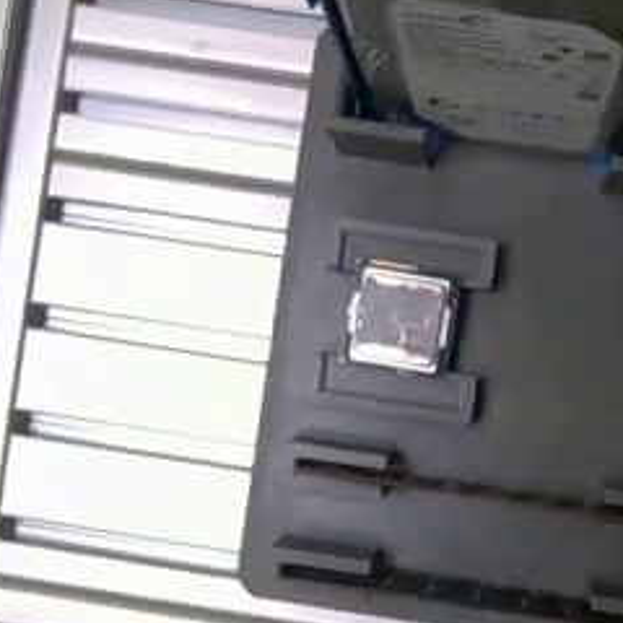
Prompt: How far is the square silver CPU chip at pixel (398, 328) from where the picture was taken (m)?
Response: 0.35 metres.

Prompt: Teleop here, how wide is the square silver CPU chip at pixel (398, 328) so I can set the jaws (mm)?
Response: 36 millimetres.

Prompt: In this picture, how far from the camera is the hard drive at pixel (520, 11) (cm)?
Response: 24 centimetres.

